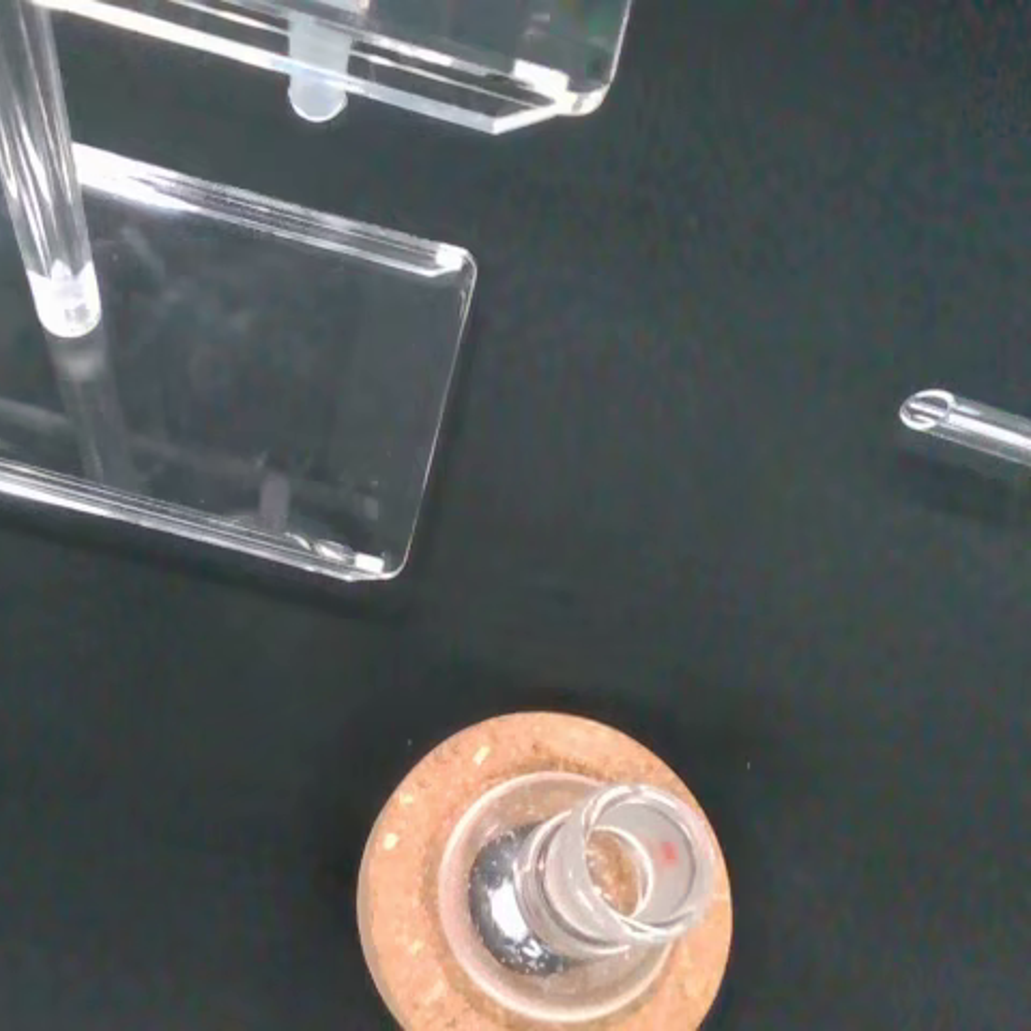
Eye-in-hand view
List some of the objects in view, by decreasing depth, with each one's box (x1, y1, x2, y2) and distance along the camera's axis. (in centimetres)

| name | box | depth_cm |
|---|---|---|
| clear test tube | [900, 389, 1031, 468] | 34.9 |
| clear glass flask | [438, 771, 720, 1025] | 23.3 |

